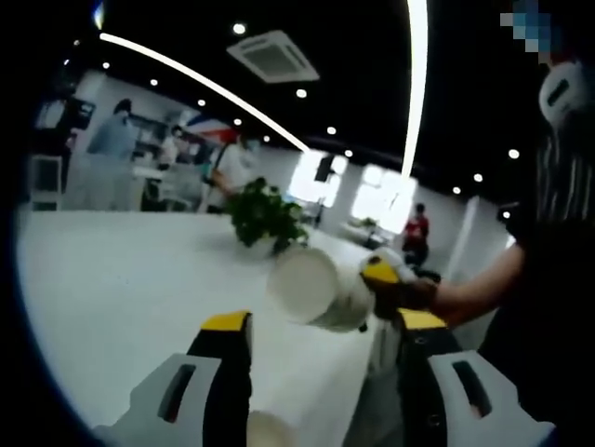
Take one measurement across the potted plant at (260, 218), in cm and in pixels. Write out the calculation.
Physical size ~ 28.2 cm
Edges: (235, 228), (297, 204)
Size in the image = sqrt((297 - 235)**2 + (228 - 204)**2) = 66 px
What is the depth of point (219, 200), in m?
1.402
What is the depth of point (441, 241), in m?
4.461
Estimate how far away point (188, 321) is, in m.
0.327
